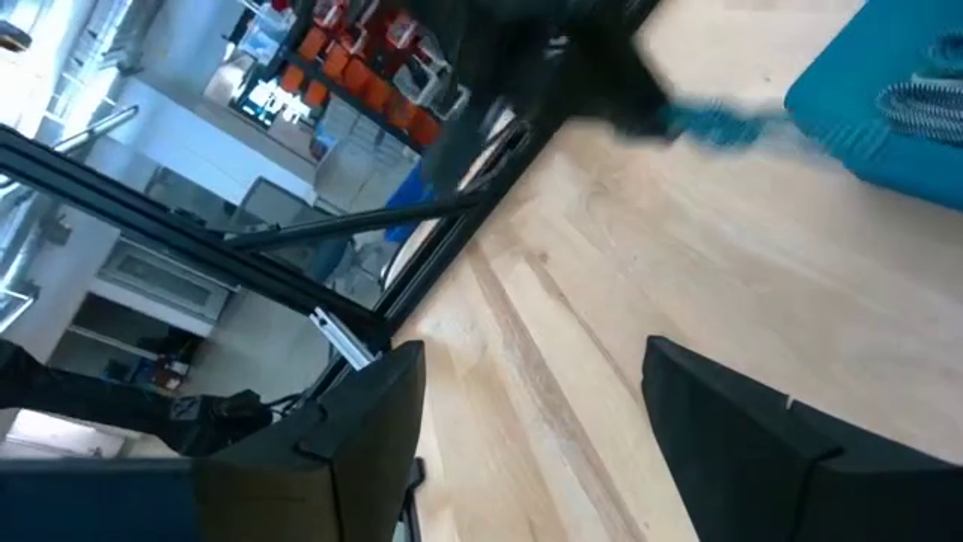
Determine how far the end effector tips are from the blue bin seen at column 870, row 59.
roughly 28.2 cm
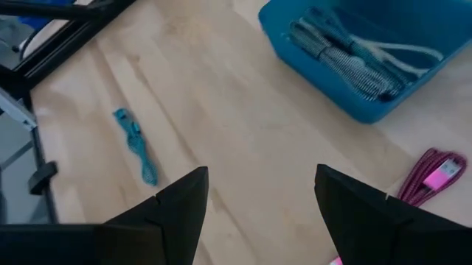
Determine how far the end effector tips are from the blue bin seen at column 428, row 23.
roughly 26.9 cm
